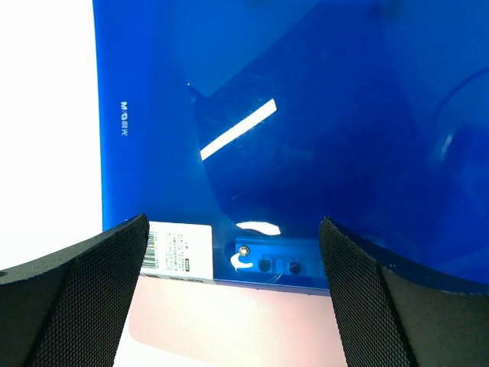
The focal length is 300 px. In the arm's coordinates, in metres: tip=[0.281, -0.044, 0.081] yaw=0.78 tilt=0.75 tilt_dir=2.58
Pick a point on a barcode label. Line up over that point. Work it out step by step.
Barcode label: pixel (150, 261)
Where the gripper would land: (254, 197)
Offset right in the picture ≈ -0.080 m
Offset up in the picture ≈ -0.054 m
Picture right, in the arm's axes = (cos(yaw), sin(yaw)) = (cos(0.78), sin(0.78)) = (0.711, 0.703)
Picture up, in the arm's axes = (-sin(yaw), cos(yaw)) = (-0.703, 0.711)
Move = offset right × picture right + offset up × picture up = -0.080 × (0.711, 0.703) + (-0.054) × (-0.703, 0.711) = (-0.019, -0.095) m
New position = tip + move = (0.281, -0.044) + (-0.019, -0.095) = (0.262, -0.139) m
Length of the move = √((-0.019)² + (-0.095)²) = 0.097 m
Lined up before the move (within 0.02 m)? 0.097 ≥ 0.02, so no
